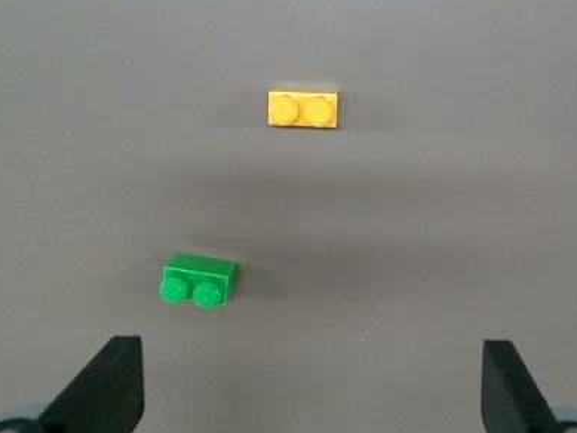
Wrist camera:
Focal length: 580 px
To get to the green brick @ (200, 279), must the yellow block @ (292, 108) move right or left in the picture?
(A) left
(B) right
(A)
On screen, relative to the green brick @ (200, 279), is the yellow block @ (292, 108) up or down?
(A) up
(B) down
(A)
